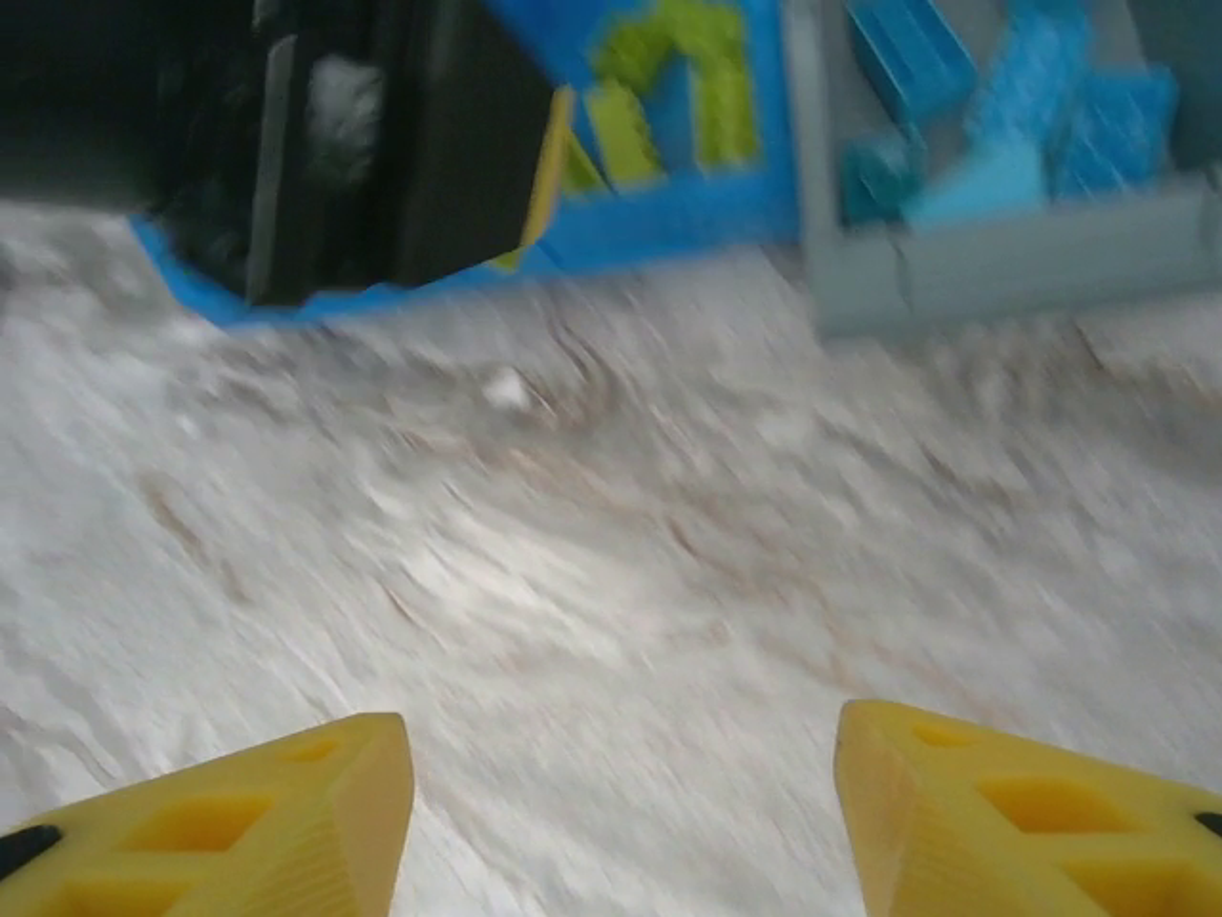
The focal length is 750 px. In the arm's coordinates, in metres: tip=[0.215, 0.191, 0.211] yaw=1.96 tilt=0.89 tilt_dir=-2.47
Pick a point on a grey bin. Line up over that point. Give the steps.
Grey bin: pixel (1138, 247)
Where the gripper would land: (802, 762)
Offset right in the image ≈ 0.128 m
Offset up in the image ≈ 0.145 m
Image right, in the arm's axes = (cos(yaw), sin(yaw)) = (cos(1.96), sin(1.96)) = (-0.379, 0.925)
Image up, in the arm's axes = (-sin(yaw), cos(yaw)) = (-0.925, -0.379)
Move = offset right × image right + offset up × image up = 0.128 × (-0.379, 0.925) + 0.145 × (-0.925, -0.379) = (-0.183, 0.063) m
Target = tip + move = (0.215, 0.191) + (-0.183, 0.063) = (0.032, 0.254) m
Distance to move = √((-0.183)² + 0.063²) = 0.194 m
Lined up to begin with (within 0.02 m)? 0.194 ≥ 0.02, so no
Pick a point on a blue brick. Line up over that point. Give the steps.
Blue brick: pixel (1037, 71)
Where the gripper would land: (802, 762)
Offset right in the image ≈ 0.128 m
Offset up in the image ≈ 0.256 m
Image right, in the arm's axes = (cos(yaw), sin(yaw)) = (cos(1.96), sin(1.96)) = (-0.379, 0.925)
Image up, in the arm's axes = (-sin(yaw), cos(yaw)) = (-0.925, -0.379)
Move = offset right × image right + offset up × image up = 0.128 × (-0.379, 0.925) + 0.256 × (-0.925, -0.379) = (-0.285, 0.021) m
Target = tip + move = (0.215, 0.191) + (-0.285, 0.021) = (-0.070, 0.212) m
Distance to move = √((-0.285)² + 0.021²) = 0.286 m
Lined up to begin with (within 0.02 m)? 0.286 ≥ 0.02, so no
